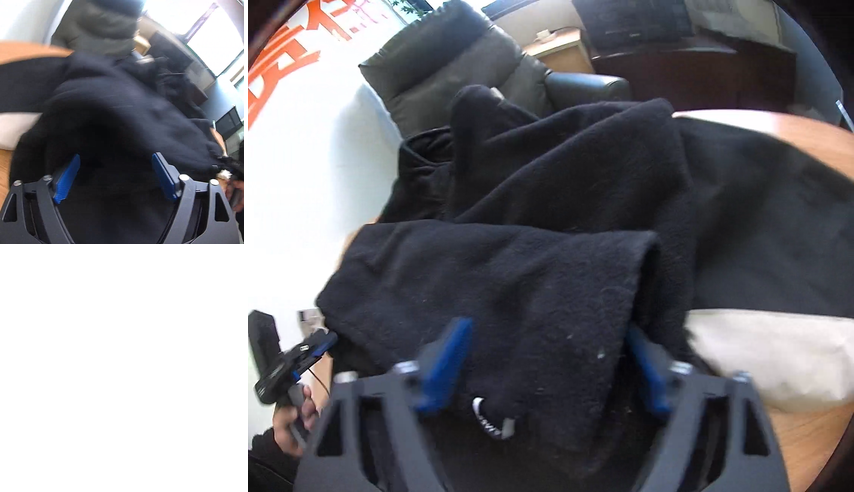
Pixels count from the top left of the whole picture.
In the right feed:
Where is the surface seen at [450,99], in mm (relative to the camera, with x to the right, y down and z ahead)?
(-315, -539, 619)

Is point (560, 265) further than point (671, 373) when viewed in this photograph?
Yes

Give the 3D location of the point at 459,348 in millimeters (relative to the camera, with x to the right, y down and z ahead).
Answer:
(-34, 38, 85)

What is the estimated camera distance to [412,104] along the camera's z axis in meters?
0.606

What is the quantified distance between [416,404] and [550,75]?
36.62 inches

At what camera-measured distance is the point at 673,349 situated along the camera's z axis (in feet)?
0.280

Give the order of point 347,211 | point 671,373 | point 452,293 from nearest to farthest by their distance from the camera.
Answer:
point 671,373, point 452,293, point 347,211

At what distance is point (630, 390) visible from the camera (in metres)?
0.077

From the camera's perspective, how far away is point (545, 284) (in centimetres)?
9.9

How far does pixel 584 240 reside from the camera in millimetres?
103

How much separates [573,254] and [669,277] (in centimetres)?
4.7

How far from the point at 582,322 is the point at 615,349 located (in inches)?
0.61

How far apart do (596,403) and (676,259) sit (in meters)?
0.074

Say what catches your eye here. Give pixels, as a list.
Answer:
- table [808, 423]

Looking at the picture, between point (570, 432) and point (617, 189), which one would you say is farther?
point (617, 189)

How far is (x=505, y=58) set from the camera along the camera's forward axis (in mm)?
588

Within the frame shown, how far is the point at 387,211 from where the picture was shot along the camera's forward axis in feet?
0.944

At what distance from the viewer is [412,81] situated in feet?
1.815
